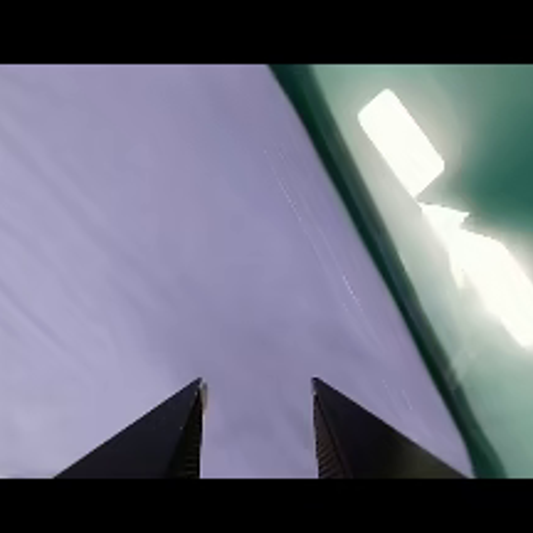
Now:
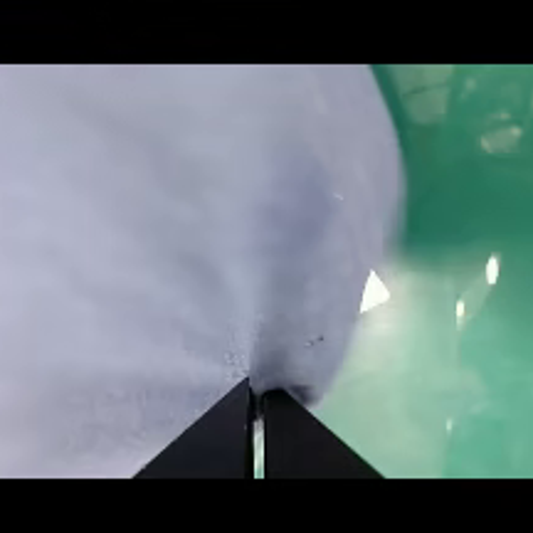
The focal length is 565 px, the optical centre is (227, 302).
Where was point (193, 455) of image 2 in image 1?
on the gripper
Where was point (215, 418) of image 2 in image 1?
on the gripper
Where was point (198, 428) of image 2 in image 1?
on the gripper
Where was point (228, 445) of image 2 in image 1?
on the gripper
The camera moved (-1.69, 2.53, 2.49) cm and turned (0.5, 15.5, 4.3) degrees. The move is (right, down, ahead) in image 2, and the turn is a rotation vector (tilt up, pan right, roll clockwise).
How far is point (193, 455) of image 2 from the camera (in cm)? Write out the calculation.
Match in image 1: it moves with the camera, so can't triangulate
Depth ≈ 13.7 cm
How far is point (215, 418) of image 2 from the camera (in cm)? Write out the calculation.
Match in image 1: it moves with the camera, so can't triangulate
Depth ≈ 16.3 cm
